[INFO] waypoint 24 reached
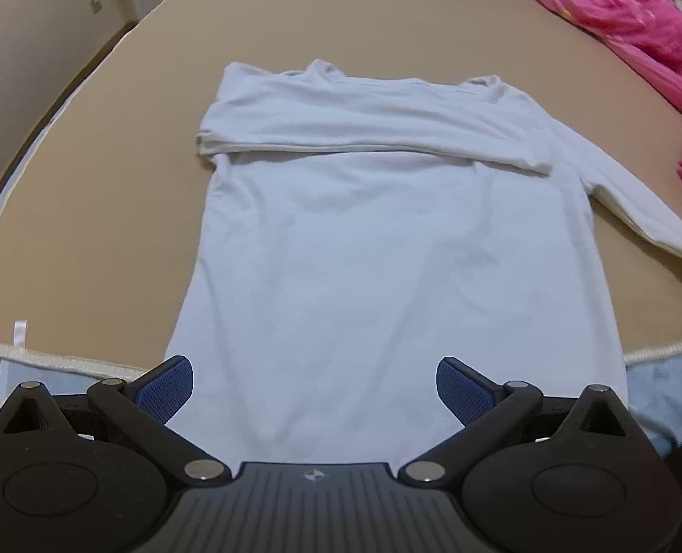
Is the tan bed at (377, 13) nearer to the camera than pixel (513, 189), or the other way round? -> pixel (513, 189)
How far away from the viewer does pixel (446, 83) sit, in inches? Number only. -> 21.3
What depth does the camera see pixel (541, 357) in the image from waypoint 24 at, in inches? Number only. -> 12.2
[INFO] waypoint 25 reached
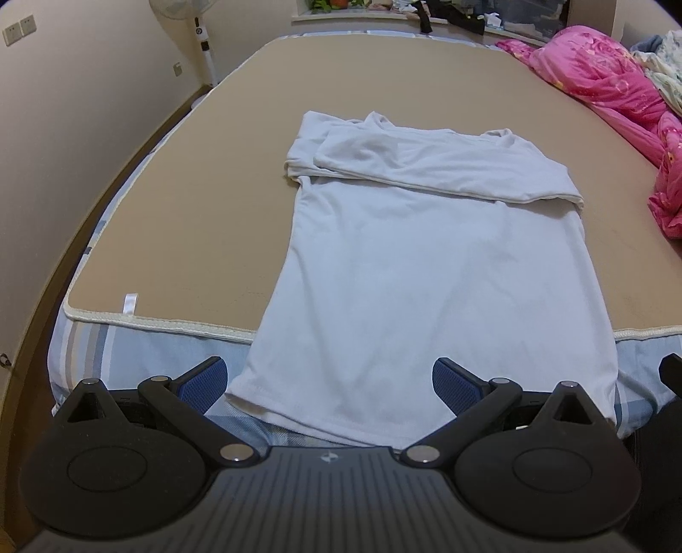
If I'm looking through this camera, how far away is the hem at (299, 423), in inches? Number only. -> 11.3
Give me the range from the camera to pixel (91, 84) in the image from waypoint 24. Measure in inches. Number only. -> 22.1
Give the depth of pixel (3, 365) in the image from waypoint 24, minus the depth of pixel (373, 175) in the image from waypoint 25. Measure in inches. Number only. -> -6.0
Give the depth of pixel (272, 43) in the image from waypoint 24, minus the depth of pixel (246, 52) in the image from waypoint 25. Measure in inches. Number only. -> -41.2
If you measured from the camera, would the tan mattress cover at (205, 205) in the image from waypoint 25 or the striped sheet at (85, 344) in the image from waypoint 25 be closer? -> striped sheet
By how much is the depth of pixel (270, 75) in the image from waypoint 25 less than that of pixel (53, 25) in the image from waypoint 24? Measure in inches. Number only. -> 9.1
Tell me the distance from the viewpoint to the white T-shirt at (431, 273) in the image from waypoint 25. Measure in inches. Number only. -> 14.0
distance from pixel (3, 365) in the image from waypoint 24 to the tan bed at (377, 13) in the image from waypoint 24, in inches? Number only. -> 36.3
